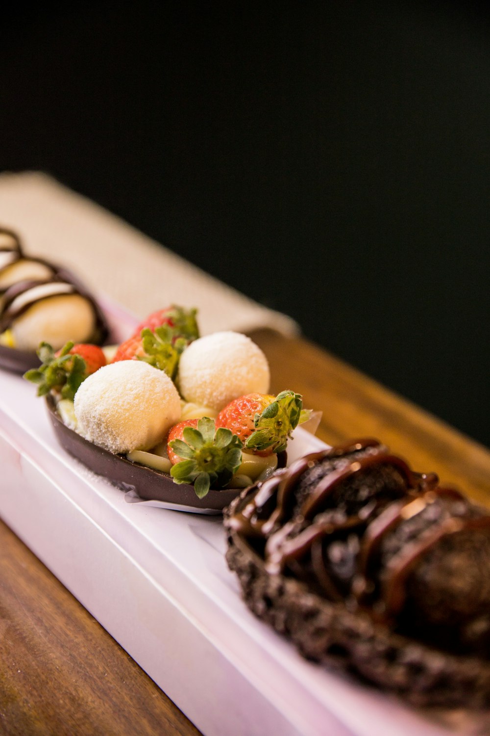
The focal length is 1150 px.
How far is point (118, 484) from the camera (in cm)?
37.7
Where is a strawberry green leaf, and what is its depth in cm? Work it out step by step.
Location: (207, 456)
Opposite edges: (189, 483), (224, 429)
Span in the image = √((224 − 189)² + (483 − 429)²) = 64 px
Real span ≈ 2.0 cm
Distance from the camera = focal length × real span / span in the image = 1150 × 2.0 / 64 = 35.9 cm
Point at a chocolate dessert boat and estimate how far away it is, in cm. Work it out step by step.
Location: (139, 473)
Opposite edges: (55, 433), (225, 506)
Span in the image = √((225 − 55)² + (506 − 433)²) = 185 px
Real span ≈ 5.9 cm
Distance from the camera = focal length × real span / span in the image = 1150 × 5.9 / 185 = 36.7 cm
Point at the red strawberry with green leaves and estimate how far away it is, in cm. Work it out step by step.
Location: (263, 420)
Opposite edges: (217, 425), (308, 413)
Span in the image = √((308 − 217)² + (425 − 413)²) = 92 px
Real span ≈ 3.0 cm
Distance from the camera = focal length × real span / span in the image = 1150 × 3.0 / 92 = 37.5 cm
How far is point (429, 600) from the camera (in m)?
0.302
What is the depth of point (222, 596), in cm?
33.7
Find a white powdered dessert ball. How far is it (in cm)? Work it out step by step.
Location: (126, 406)
Opposite edges: (75, 415), (179, 397)
Span in the image = √((179 − 75)² + (415 − 397)²) = 106 px
Real span ≈ 3.4 cm
Distance from the camera = focal length × real span / span in the image = 1150 × 3.4 / 106 = 36.9 cm
